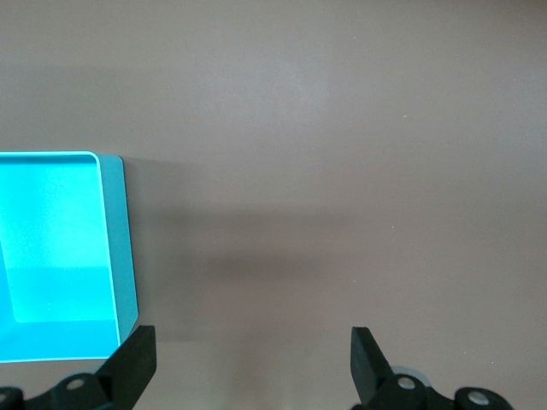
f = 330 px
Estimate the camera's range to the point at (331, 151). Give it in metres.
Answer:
About 0.560 m.
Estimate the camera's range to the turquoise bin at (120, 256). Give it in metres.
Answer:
Roughly 0.531 m.
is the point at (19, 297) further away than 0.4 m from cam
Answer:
yes
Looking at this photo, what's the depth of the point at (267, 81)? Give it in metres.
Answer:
It's roughly 0.530 m from the lens.
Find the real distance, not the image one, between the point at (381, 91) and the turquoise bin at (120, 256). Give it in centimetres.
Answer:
Best guess: 50.2 cm.
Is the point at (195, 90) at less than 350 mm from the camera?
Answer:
no
